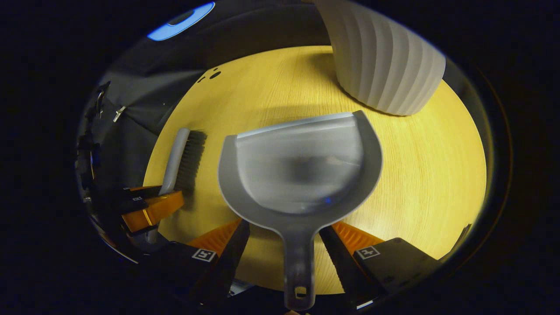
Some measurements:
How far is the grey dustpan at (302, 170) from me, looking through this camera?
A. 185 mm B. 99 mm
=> A
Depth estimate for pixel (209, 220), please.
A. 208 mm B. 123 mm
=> A
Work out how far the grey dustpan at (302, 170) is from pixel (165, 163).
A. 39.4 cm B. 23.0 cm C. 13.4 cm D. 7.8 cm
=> A
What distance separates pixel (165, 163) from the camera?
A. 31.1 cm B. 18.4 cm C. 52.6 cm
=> A
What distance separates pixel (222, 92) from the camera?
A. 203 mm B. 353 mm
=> B
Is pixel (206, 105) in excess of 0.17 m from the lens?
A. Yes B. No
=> A
